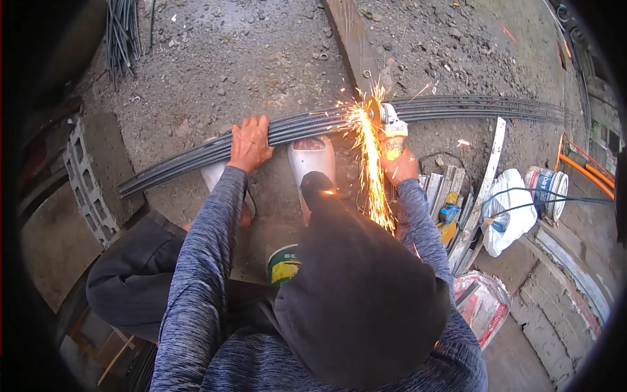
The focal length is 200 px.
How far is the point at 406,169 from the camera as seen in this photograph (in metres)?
0.448

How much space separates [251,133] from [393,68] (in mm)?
464

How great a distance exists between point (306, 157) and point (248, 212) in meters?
0.235

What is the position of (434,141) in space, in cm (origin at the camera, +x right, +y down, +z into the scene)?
(39.8, -19.8, 62.7)

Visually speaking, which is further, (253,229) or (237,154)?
(253,229)

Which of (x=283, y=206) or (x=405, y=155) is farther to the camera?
(x=283, y=206)

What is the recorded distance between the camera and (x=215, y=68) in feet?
1.371

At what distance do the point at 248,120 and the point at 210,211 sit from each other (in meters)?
0.241

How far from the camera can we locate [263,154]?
45.2cm

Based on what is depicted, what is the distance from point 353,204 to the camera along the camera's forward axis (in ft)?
2.141

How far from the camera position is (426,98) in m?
0.552

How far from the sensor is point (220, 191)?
0.350 metres

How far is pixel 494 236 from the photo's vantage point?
564 mm

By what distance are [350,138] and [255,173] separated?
0.297 meters

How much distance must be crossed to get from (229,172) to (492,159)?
2.864ft

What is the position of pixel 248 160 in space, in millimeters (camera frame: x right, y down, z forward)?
(-172, -82, 428)

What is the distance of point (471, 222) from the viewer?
0.642m

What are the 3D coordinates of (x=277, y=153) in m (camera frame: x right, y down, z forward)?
(-0.132, -0.123, 0.550)

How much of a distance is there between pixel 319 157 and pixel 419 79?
43.1cm

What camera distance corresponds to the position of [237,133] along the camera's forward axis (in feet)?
1.376
